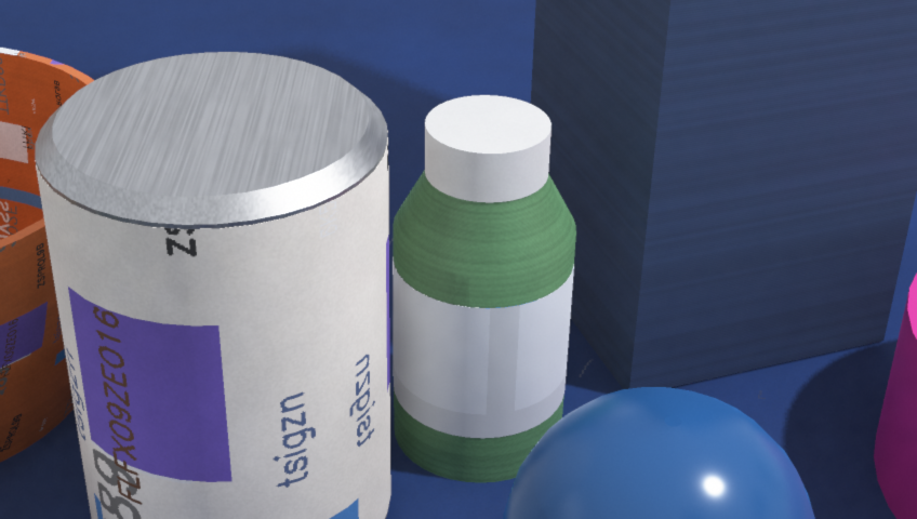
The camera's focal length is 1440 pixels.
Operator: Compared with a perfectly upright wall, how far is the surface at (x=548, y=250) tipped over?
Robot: 28 degrees
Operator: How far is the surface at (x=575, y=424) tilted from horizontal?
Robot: 36 degrees
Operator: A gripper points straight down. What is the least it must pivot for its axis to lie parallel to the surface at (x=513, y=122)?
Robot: 90 degrees
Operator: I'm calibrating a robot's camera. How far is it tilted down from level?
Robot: 33 degrees
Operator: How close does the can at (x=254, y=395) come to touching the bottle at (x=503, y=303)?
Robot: 0.8 cm
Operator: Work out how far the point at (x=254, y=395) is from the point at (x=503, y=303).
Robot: 7.1 cm
